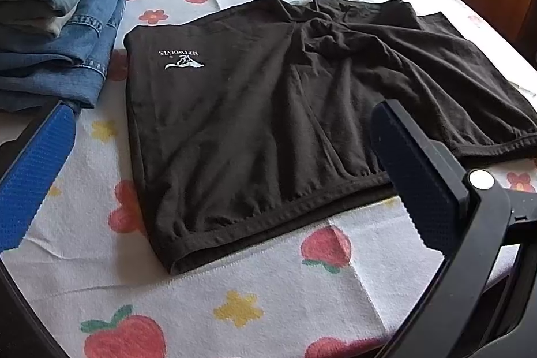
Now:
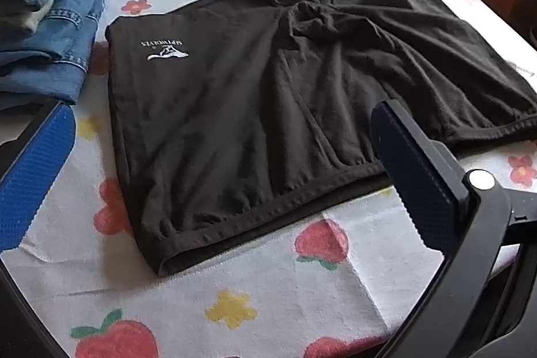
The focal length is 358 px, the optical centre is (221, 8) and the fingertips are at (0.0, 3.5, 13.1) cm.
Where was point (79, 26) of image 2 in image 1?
[100, 33]
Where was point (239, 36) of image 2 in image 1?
[253, 50]
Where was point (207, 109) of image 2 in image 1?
[221, 118]
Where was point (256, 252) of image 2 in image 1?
[265, 254]
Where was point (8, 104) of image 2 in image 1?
[27, 104]
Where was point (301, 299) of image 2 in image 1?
[306, 301]
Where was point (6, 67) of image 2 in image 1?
[28, 69]
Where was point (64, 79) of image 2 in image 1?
[84, 83]
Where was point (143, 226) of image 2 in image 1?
[157, 226]
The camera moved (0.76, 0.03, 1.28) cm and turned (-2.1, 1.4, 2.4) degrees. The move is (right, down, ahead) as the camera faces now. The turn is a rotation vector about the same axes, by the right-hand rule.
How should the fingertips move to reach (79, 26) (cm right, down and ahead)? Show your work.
In image 1: (100, 33)
Lens distortion: too large to triangulate
Depth by eye ≈ 29.3 cm
Right of the camera ≈ -12.3 cm
Down from the camera ≈ 1.6 cm
Offset = (right, down, depth) - fingertips = (-12.3, 1.6, 29.3) - (0.0, 3.5, 13.1) = (-12.3, -1.9, 16.2) cm
Between the fingers? no
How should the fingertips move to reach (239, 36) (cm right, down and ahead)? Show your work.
In image 1: (253, 50)
Lens distortion: small
Corrected for the turn = (253, 50) rotated by (2.1, -1.4, -2.4) degrees = (246, 35)
Parallax in x = 246 - 239 = 7 px, too small to triangulate
Depth by eye ≈ 33.7 cm
Right of the camera = (x - centre x) * depth / focal length = (239 - 221) * 33.7 / 358 = 1.7 cm
Down from the camera = (y - centre y) * depth / focal length = (36 - 8) * 33.7 / 358 = 2.6 cm
Offset = (right, down, depth) - fingertips = (1.7, 2.6, 33.7) - (0.0, 3.5, 13.1) = (1.7, -0.9, 20.6) cm
Between the fingers? no
